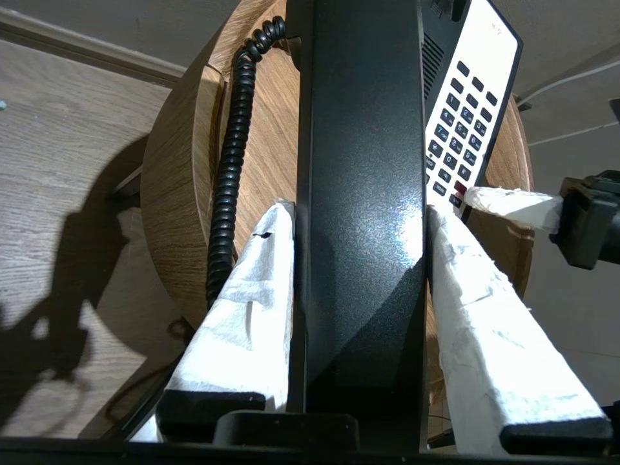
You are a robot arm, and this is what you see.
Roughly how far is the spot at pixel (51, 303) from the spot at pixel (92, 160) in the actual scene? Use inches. My estimate is 10.5 in.
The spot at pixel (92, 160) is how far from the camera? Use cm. Depth: 78.8 cm.
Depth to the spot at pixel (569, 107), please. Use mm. Depth: 876 mm.
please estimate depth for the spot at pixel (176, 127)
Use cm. 28.9 cm or so.
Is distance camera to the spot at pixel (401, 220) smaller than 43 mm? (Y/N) N.
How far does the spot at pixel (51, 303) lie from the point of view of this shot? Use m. I'd say 0.740 m.
